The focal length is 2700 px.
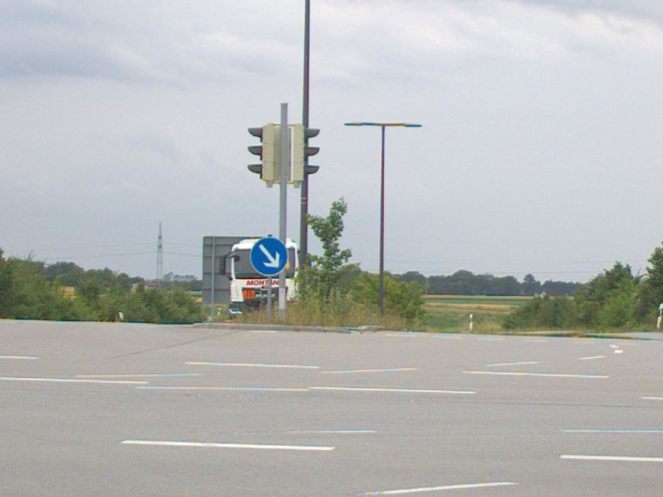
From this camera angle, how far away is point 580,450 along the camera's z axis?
727 inches

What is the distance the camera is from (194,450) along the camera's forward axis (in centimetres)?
1774

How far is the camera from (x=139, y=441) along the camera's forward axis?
59.5 feet

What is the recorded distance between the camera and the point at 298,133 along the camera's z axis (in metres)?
44.1

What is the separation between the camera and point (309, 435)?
19138 mm

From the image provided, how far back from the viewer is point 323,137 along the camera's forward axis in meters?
43.9
